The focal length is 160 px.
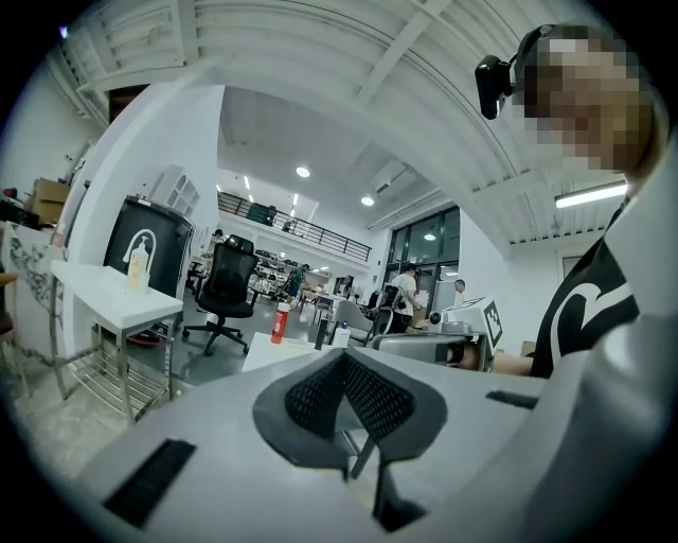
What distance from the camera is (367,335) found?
1690mm

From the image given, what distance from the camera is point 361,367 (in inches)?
3.25

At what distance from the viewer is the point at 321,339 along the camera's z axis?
2.849 feet

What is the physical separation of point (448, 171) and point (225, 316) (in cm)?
282.1

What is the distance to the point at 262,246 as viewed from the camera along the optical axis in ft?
20.371

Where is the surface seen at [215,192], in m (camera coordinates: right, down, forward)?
(-3.184, -1.934, 3.246)

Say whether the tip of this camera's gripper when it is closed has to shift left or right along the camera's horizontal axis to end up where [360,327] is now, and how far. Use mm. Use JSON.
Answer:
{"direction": "right", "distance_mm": 212}

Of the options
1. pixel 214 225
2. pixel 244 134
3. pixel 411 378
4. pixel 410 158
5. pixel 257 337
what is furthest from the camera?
pixel 244 134

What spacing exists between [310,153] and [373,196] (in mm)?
3139

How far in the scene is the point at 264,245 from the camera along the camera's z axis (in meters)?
6.226

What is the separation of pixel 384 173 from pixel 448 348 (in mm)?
6105

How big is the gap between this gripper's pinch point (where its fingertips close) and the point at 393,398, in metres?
0.053

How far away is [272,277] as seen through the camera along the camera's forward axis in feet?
19.887

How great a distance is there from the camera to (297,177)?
6.212 meters

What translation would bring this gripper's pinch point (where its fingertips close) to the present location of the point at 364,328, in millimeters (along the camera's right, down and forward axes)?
(258, 605, 1575)

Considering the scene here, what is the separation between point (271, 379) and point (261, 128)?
7203 mm

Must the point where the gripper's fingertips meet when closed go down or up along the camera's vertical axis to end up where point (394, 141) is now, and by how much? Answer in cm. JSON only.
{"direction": "up", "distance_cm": 132.0}

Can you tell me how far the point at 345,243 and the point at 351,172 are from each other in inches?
121.79

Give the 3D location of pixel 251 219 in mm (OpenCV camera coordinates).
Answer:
(-3702, -2055, 6013)

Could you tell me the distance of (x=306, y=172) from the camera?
18.266 ft

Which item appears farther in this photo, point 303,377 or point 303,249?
point 303,249

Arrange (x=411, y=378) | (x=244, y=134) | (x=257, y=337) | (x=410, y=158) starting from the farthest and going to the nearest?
(x=244, y=134)
(x=410, y=158)
(x=257, y=337)
(x=411, y=378)

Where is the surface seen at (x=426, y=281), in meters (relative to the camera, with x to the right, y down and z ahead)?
(2.824, 0.437, 4.907)

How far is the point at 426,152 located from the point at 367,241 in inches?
252.37

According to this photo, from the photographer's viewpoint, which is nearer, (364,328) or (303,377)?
(303,377)

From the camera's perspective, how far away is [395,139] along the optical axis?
1.285 metres
